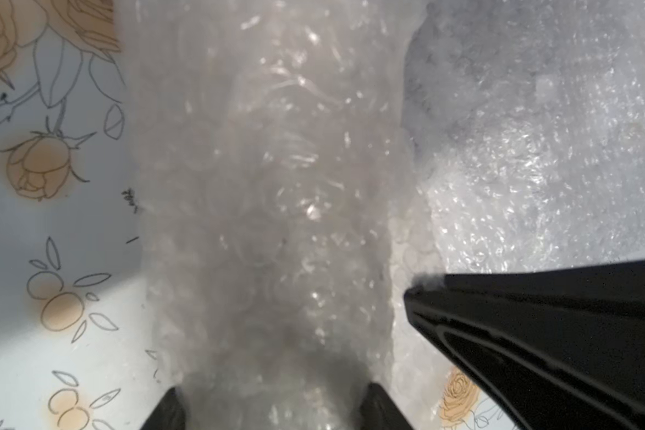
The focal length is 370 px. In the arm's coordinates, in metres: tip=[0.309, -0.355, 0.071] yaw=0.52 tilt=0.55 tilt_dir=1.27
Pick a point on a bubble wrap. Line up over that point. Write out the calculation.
Bubble wrap: pixel (591, 119)
Where the gripper would land: (268, 401)
Offset right in the picture ≈ 0.226 m
Offset up in the picture ≈ 0.077 m
Picture right, in the arm's axes = (cos(yaw), sin(yaw)) = (cos(0.52), sin(0.52)) = (0.868, 0.497)
Picture up, in the arm's axes = (-sin(yaw), cos(yaw)) = (-0.497, 0.868)
Move = offset right · picture right + offset up · picture up = 0.226 · (0.868, 0.497) + 0.077 · (-0.497, 0.868) = (0.158, 0.179) m
New position = tip + move = (0.309, -0.355) + (0.158, 0.179) = (0.467, -0.176) m
Distance to move = √(0.158² + 0.179²) = 0.239 m
Already lined up (within 0.02 m)? 0.239 ≥ 0.02, so no
